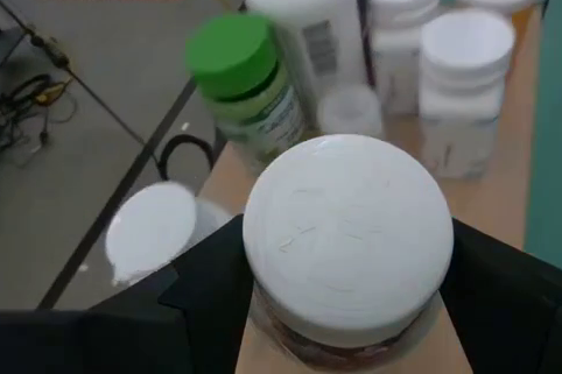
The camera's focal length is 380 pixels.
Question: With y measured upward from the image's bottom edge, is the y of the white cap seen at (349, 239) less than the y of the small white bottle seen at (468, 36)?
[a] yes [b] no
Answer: a

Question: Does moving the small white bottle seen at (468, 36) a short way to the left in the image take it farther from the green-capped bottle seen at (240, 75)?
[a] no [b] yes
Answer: a

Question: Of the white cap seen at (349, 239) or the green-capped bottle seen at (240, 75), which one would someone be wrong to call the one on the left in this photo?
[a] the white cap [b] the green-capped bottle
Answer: a

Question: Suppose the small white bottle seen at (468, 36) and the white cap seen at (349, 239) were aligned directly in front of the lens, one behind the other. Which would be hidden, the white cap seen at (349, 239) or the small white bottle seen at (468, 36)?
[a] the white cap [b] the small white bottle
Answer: b

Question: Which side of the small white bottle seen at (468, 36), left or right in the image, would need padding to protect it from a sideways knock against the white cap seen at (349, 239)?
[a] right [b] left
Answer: b

